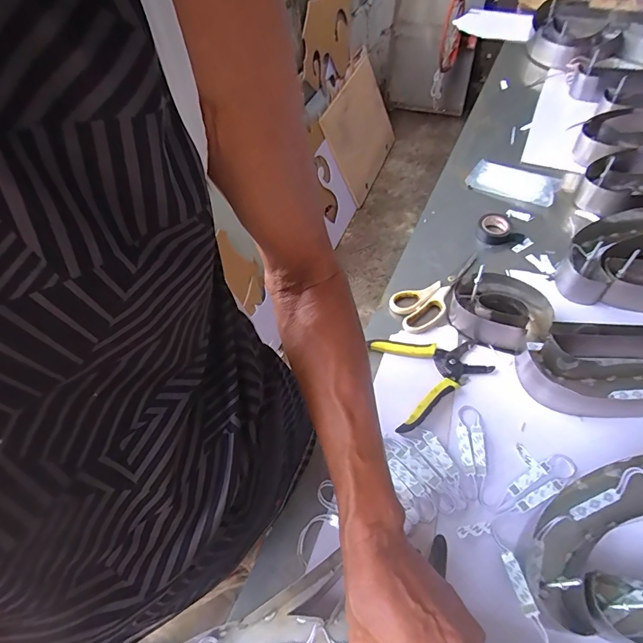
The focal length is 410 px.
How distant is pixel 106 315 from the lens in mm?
188

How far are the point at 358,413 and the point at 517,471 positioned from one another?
0.788 ft

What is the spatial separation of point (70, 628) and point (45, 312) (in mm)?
193

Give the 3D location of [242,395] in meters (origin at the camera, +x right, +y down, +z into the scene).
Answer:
(-0.054, 0.052, 0.291)

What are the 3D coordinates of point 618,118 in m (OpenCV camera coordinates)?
(0.628, -0.428, 0.840)

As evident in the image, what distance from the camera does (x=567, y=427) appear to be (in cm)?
48.8

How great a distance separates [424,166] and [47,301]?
7.691ft

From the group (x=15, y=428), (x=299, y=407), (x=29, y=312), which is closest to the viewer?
(x=29, y=312)

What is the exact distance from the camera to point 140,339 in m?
0.21

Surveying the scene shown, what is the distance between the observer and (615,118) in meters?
0.84

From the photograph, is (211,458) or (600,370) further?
(600,370)

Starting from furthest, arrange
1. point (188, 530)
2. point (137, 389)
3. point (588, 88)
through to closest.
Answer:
point (588, 88)
point (188, 530)
point (137, 389)

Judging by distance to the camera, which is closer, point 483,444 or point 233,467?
point 233,467

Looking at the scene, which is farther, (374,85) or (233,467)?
(374,85)

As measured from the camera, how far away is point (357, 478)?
0.32 meters

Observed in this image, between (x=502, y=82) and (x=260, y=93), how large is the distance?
111.2cm

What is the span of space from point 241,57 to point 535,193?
714 mm

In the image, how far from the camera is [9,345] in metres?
0.17

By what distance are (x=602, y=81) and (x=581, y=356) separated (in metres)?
0.76

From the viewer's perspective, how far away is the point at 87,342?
0.19 m

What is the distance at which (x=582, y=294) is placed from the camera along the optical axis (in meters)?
0.58

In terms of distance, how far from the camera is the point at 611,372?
519 mm

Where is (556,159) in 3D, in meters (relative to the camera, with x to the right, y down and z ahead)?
(0.537, -0.370, 0.917)
